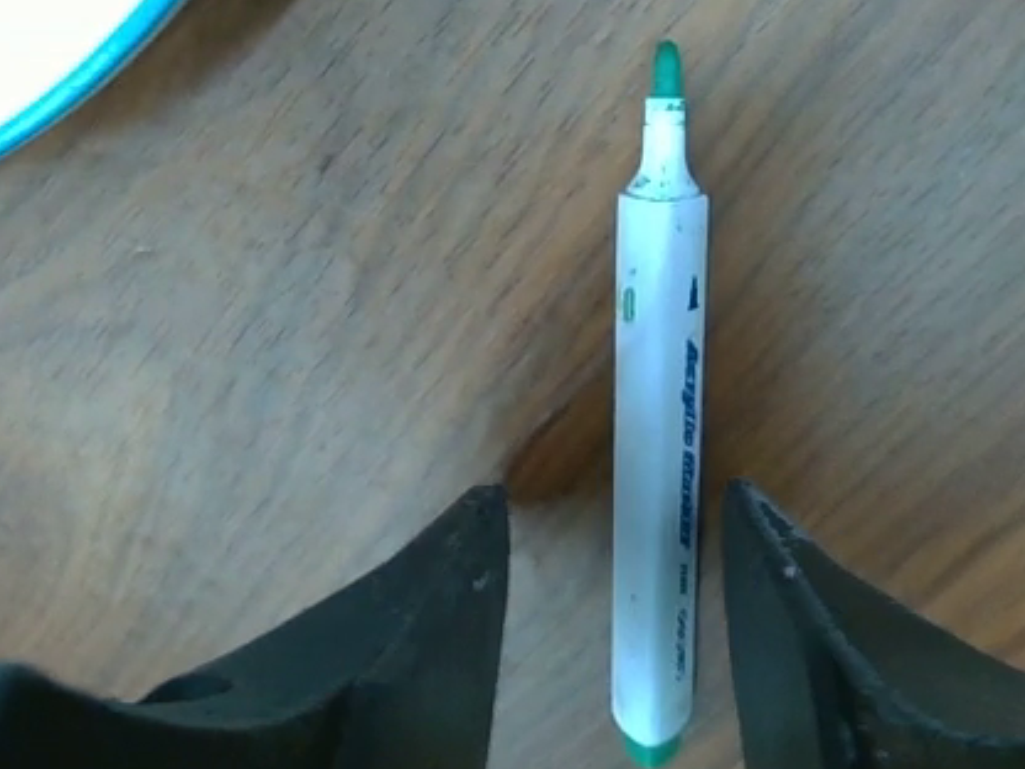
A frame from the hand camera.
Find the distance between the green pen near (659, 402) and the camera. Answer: 14 centimetres, roughly.
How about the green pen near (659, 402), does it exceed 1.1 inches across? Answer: no
